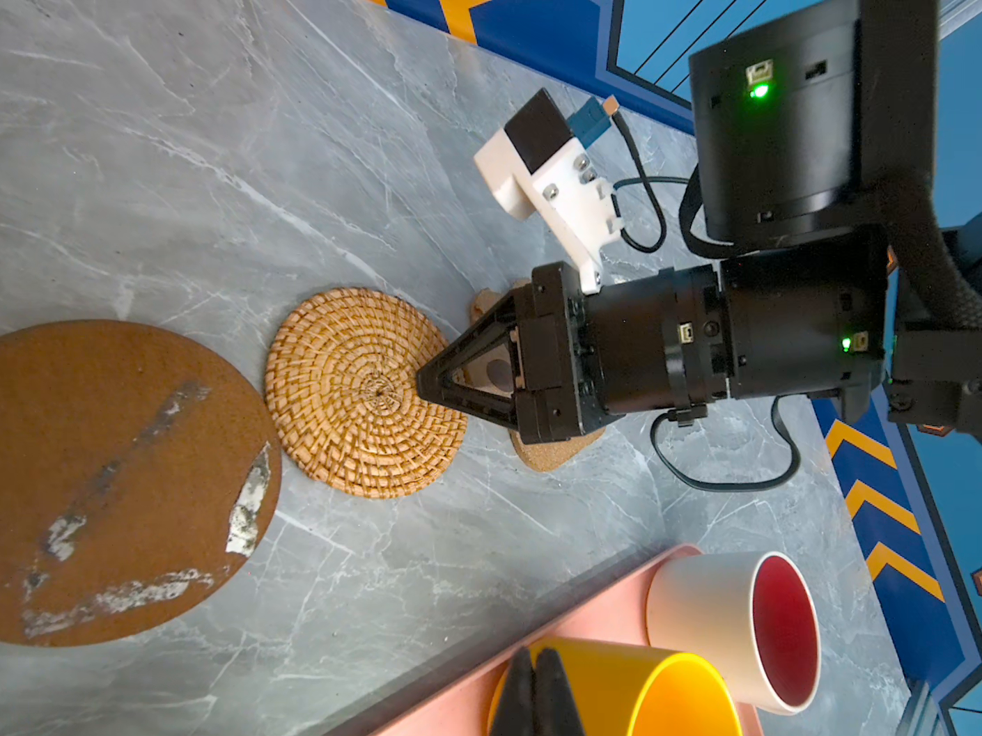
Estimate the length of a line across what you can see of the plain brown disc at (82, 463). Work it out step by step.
Actual size ≈ 10.8 cm
Edge pixels: (82, 321), (82, 644)
Size in pixels = 644 - 321 = 323 px
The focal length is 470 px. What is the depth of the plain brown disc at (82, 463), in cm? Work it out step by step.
Depth = focal length · actual size / size in pixels = 470 · 10.8 / 323 = 15.7 cm
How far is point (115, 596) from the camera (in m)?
0.163
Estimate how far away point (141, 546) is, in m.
0.170
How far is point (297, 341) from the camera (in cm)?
22.9
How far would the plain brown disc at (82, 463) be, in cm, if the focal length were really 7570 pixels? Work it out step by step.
Depth = focal length · actual size / size in pixels = 7570 · 10.8 / 323 = 253.1 cm
